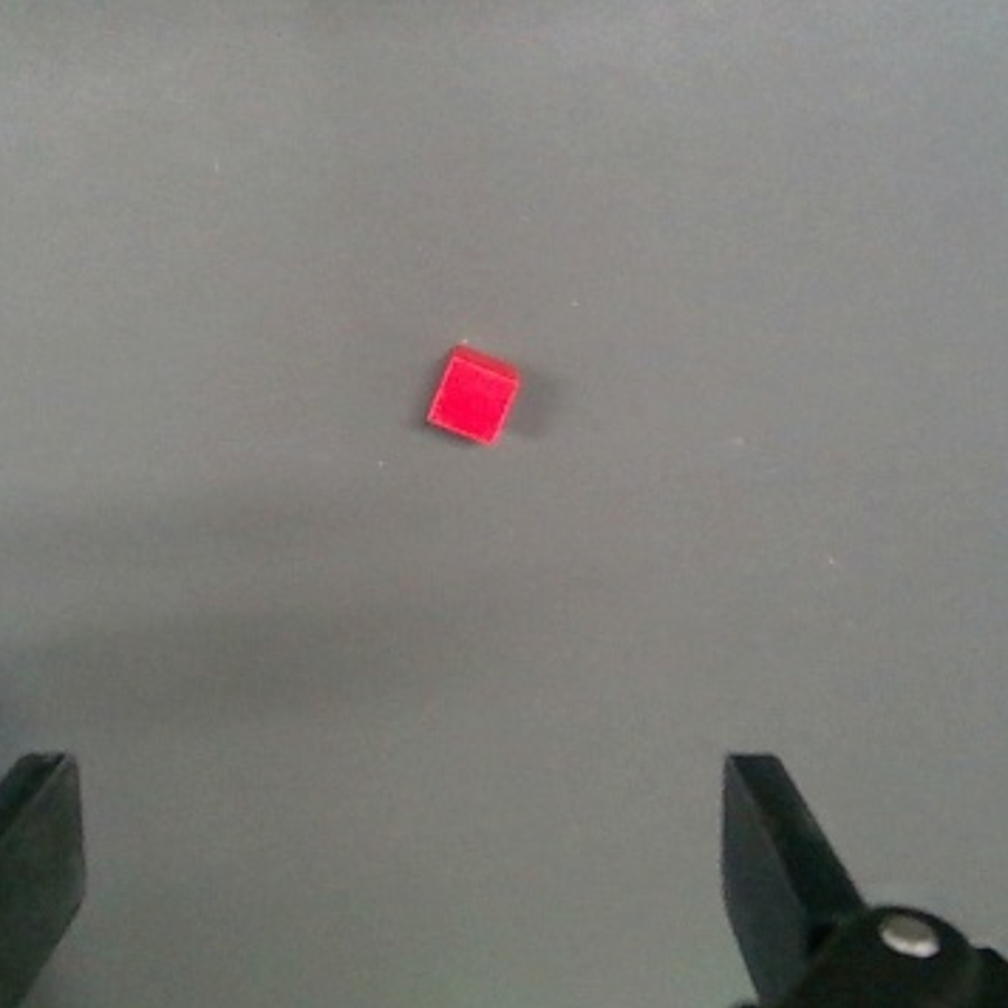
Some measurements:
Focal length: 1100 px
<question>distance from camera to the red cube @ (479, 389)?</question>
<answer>22 inches</answer>
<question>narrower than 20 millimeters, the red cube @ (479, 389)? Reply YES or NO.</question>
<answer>NO</answer>
